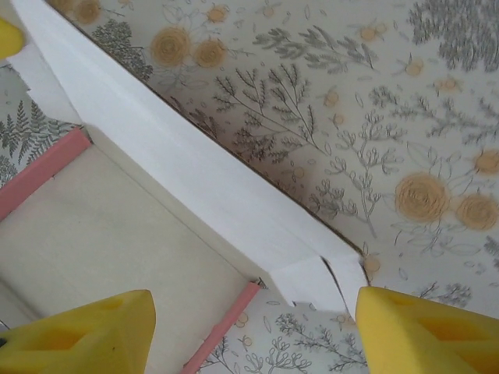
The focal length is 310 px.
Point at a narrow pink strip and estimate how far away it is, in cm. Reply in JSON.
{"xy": [66, 149], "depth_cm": 25.3}
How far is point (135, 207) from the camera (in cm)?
26.4
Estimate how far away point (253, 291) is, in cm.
25.1
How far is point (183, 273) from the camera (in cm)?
25.5
